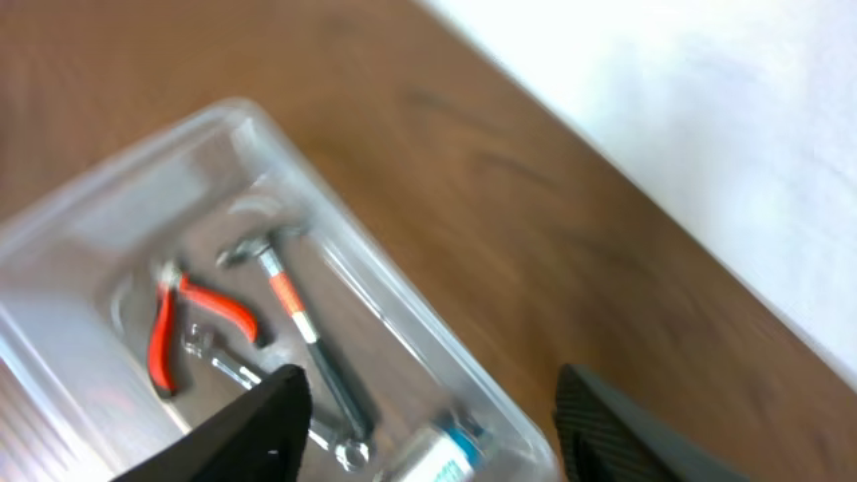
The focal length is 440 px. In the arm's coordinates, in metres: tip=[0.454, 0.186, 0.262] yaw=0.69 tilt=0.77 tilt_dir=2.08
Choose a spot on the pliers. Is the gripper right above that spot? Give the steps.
Pliers: at (174, 285)
Where the gripper would land: (366, 388)
Error right in the picture ~ -0.158 m
Error up in the picture ~ 0.076 m
Picture right, in the arm's axes = (cos(yaw), sin(yaw)) = (cos(0.69), sin(0.69)) = (0.771, 0.637)
Picture up, in the arm's axes = (-sin(yaw), cos(yaw)) = (-0.637, 0.771)
Move = error right * picture right + error up * picture up = -0.158 * (0.771, 0.637) + 0.076 * (-0.637, 0.771) = (-0.170, -0.042) m
Target = tip + move = (0.454, 0.186) + (-0.170, -0.042) = (0.284, 0.144) m
Length of the move = sqrt((-0.170)**2 + (-0.042)**2) = 0.175 m
Lined up (within 0.02 m)? 0.175 >= 0.02, so no
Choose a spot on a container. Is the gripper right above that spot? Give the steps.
Container: at (216, 178)
Where the gripper would land: (366, 388)
Error right in the picture ~ -0.140 m
Error up in the picture ~ 0.171 m
Picture right, in the arm's axes = (cos(yaw), sin(yaw)) = (cos(0.69), sin(0.69)) = (0.771, 0.637)
Picture up, in the arm's axes = (-sin(yaw), cos(yaw)) = (-0.637, 0.771)
Move = error right * picture right + error up * picture up = -0.140 * (0.771, 0.637) + 0.171 * (-0.637, 0.771) = (-0.217, 0.043) m
Target = tip + move = (0.454, 0.186) + (-0.217, 0.043) = (0.237, 0.229) m
Length of the move = sqrt((-0.217)**2 + 0.043**2) = 0.221 m
Lined up (within 0.02 m)? 0.221 >= 0.02, so no
